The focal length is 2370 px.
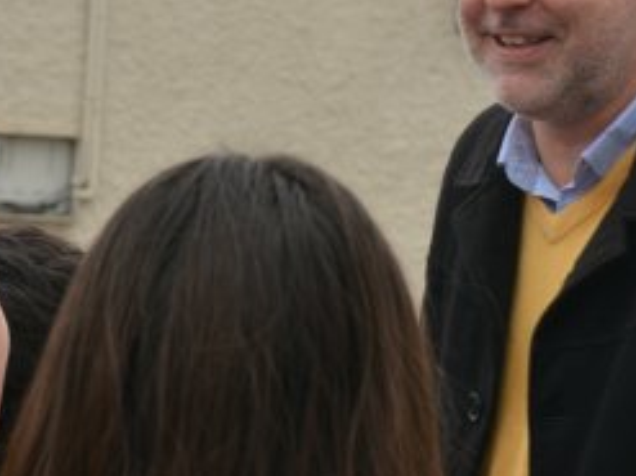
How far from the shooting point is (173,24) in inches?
502

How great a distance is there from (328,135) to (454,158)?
9.60m

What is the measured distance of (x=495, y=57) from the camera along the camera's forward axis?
10.2ft

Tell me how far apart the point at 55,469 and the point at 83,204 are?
10.9 metres

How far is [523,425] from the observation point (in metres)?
3.03

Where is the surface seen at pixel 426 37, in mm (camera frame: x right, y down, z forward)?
(601, -1115, 13113)

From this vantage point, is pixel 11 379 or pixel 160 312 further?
pixel 11 379

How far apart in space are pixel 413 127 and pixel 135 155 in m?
1.57

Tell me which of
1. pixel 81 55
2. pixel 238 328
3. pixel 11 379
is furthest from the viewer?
pixel 81 55

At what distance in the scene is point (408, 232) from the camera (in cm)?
1322

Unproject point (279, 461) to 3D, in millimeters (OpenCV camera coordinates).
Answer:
(-28, 165, 1746)

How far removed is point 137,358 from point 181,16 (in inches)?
437

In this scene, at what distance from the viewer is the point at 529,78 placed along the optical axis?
120 inches

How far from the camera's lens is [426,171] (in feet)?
43.1

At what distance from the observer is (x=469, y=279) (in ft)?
10.3

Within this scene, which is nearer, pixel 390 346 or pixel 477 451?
pixel 390 346

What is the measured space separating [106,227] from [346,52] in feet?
36.8

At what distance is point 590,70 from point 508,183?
0.74 feet

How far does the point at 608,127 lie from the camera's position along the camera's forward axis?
121 inches

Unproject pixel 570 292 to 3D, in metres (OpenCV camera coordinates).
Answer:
(0.32, 0.07, 2.96)

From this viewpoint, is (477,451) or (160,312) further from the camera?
(477,451)

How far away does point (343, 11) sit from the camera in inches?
512

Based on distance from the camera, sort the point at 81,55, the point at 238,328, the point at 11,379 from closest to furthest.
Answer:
the point at 238,328 < the point at 11,379 < the point at 81,55
